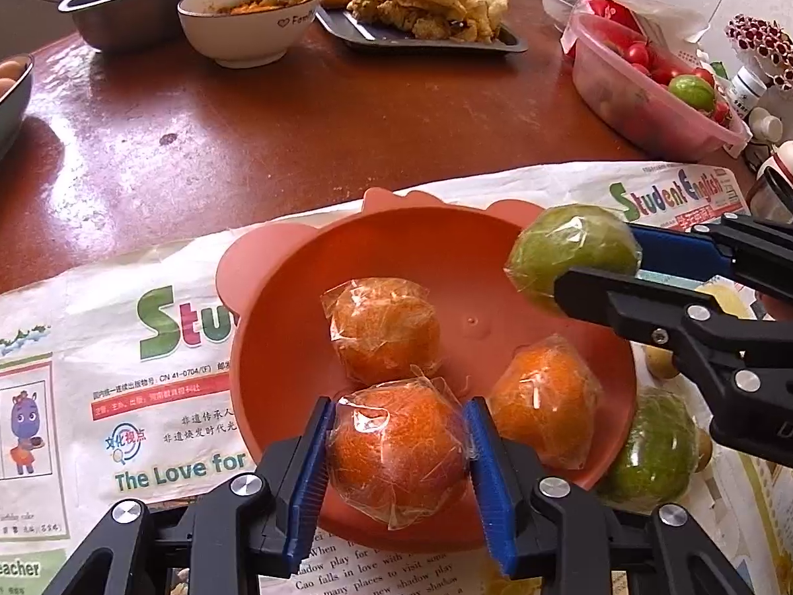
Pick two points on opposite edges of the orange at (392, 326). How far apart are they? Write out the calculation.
Actual size ≈ 3.6 cm
Edges: (331, 337), (437, 319)
Apparent size = √((437 - 331)² + (337 - 319)²) = 108 px
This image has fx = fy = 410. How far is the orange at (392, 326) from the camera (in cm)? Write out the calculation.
Depth = focal length · actual size / apparent size = 410 · 3.6 / 108 = 13.7 cm
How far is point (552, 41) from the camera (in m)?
0.409
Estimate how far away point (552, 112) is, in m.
0.298
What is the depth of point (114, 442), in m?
0.124
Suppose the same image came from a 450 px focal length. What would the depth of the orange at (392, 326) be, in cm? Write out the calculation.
Depth = focal length · actual size / apparent size = 450 · 3.6 / 108 = 15.0 cm
